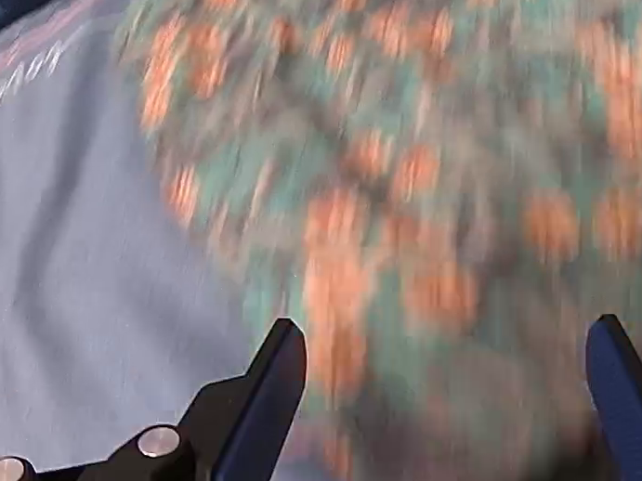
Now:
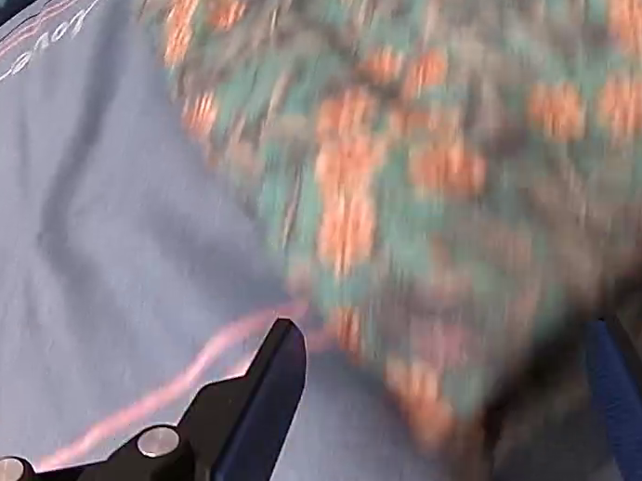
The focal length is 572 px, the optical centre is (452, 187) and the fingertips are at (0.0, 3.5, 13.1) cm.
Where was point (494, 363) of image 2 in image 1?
out of view
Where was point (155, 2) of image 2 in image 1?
[134, 48]
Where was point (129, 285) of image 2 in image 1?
[109, 356]
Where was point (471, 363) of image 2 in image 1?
out of view
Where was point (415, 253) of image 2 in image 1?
[406, 387]
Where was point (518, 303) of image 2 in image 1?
[510, 443]
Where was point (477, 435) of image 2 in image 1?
out of view
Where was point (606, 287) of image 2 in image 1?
[594, 426]
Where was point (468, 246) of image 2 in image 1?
[461, 384]
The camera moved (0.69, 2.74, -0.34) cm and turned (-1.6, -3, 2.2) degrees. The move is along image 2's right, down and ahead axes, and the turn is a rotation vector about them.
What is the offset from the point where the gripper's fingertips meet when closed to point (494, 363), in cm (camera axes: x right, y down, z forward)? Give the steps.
Match in image 1: out of view, so can't triangulate
Estimated depth ≈ 12.5 cm
Right of the camera ≈ 1.0 cm
Down from the camera ≈ 4.0 cm
From the fingertips = (right, down, depth) - fingertips = (1.0, 4.0, 12.5) - (0.0, 3.5, 13.1) = (1.0, 0.5, -0.6) cm
Between the fingers? yes
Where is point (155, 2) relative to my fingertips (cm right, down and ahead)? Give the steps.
Match in image 1: (134, 48)
Lens distortion: too large to triangulate
Estimated depth ≈ 26.7 cm
Right of the camera ≈ -16.0 cm
Down from the camera ≈ -10.0 cm
From the fingertips = (right, down, depth) - fingertips = (-16.0, -10.0, 26.7) - (0.0, 3.5, 13.1) = (-16.0, -13.5, 13.6) cm
Between the fingers? no
